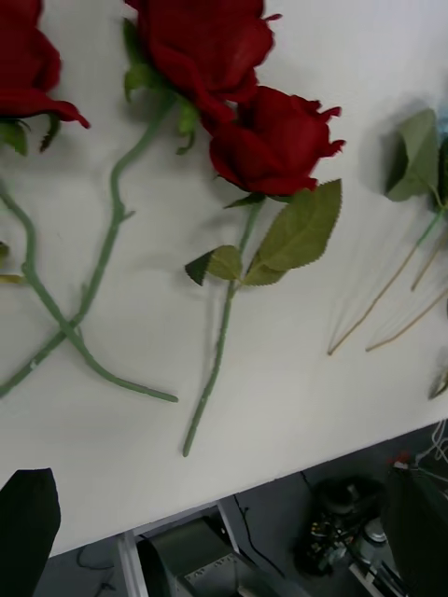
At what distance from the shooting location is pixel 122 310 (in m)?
0.263

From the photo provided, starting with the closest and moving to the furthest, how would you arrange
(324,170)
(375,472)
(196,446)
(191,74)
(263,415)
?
(191,74), (324,170), (196,446), (263,415), (375,472)

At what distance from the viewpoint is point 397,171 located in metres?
0.370

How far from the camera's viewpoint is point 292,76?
10.62 inches

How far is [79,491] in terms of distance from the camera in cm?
29.9

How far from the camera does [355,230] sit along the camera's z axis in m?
0.367

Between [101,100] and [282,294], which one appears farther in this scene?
[282,294]

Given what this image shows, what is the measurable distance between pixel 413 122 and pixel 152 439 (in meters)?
0.364

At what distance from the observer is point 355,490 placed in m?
2.202

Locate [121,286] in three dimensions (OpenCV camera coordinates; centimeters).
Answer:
(-7.0, -0.8, 25.6)

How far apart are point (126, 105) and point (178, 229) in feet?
0.277

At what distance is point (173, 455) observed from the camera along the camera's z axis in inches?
13.45

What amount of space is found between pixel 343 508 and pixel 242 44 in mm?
2262

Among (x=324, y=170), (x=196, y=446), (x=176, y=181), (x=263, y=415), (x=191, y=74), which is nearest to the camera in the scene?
(x=191, y=74)

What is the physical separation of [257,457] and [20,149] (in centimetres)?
37.6

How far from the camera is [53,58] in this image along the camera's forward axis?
186 mm

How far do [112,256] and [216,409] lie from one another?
0.602 feet

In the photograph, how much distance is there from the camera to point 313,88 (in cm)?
28.3

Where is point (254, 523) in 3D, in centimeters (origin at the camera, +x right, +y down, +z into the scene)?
(16.5, 115.1, 185.2)

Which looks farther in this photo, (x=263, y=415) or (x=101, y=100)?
(x=263, y=415)

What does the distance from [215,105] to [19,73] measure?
9.4 cm

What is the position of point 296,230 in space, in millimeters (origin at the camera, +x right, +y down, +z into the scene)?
(50, -46, 246)

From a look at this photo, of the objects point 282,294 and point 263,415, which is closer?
point 282,294
